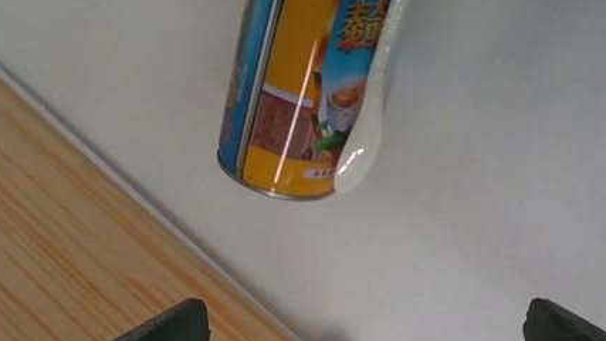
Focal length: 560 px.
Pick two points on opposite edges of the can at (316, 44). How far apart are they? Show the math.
Real size ≈ 5.8 cm
Endpoints: (241, 29), (371, 56)
Size in the image = √((371 - 241)² + (56 - 29)²) = 133 px
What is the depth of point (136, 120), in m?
0.379
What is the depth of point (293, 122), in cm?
24.3
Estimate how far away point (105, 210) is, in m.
0.370
